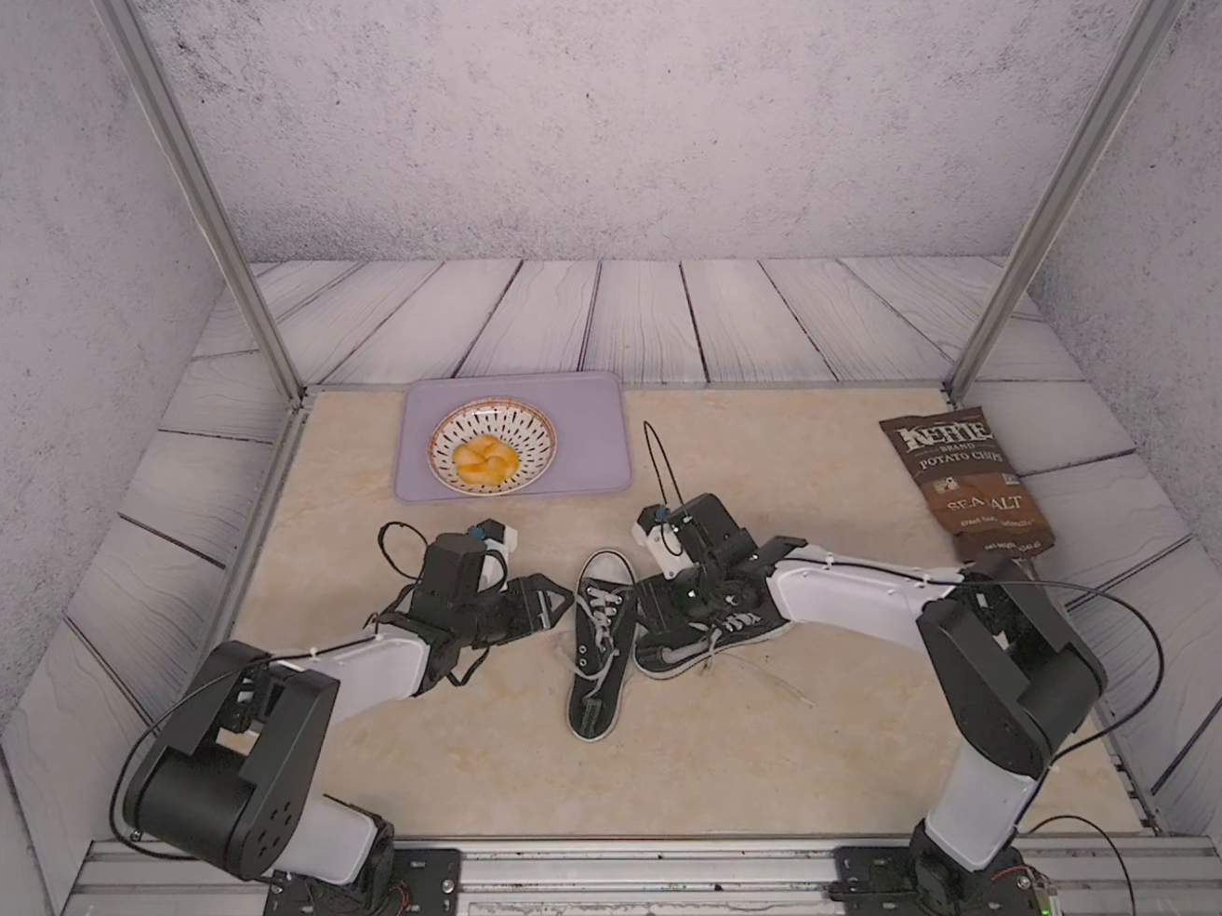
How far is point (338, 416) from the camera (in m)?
1.217
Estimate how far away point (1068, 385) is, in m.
0.991
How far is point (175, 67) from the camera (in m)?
0.865
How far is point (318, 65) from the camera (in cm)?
86.6
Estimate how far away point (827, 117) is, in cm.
91.6
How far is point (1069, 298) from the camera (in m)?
0.991
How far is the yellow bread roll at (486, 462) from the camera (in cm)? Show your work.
Physical span ≈ 10.4 cm
Edge pixels: (452, 462), (520, 462)
Span in pixels = 520 − 452 = 68 px
Focal length ≈ 700 px
Distance = focal length × physical span / span in pixels = 700 × 10.4 / 68 = 107.1 cm
